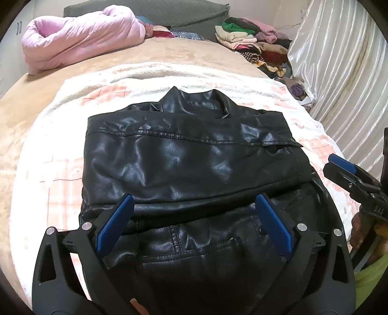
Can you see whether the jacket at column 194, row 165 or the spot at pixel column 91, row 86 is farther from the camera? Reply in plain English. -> The spot at pixel column 91, row 86, it's more distant.
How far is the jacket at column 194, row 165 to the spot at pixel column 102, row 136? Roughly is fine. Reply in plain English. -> Close to 6 in.
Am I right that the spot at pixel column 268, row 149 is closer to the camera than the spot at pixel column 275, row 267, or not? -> nope
